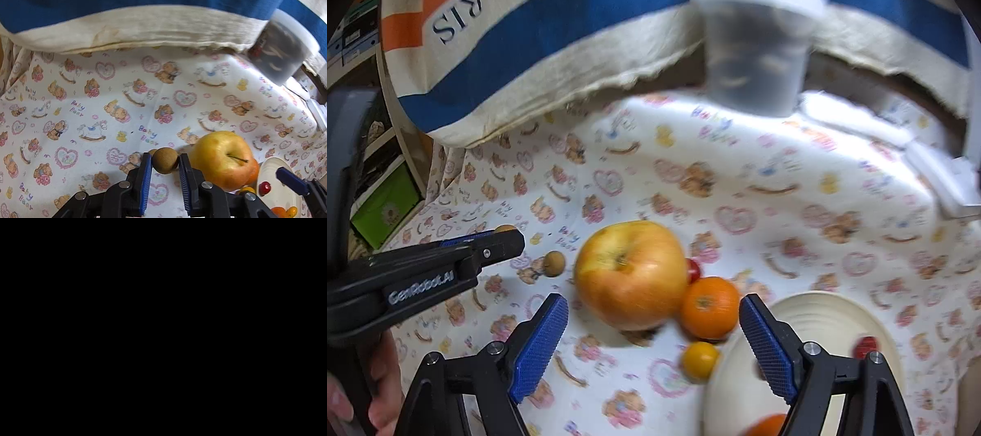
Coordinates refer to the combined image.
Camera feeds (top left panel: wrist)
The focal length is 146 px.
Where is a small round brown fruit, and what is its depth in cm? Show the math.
Position in the image: (165, 159)
Edges: (164, 147), (165, 174)
Span in the image = sqrt((165 - 164)^2 + (174 - 147)^2) = 27 px
Real span: about 2.3 cm
Distance = focal length * real span / span in the image = 146 * 2.3 / 27 = 12.4 cm
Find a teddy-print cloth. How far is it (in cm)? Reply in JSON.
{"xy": [69, 108], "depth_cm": 21.2}
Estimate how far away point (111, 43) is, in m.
0.126
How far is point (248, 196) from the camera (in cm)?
6.2
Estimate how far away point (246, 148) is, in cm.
16.3
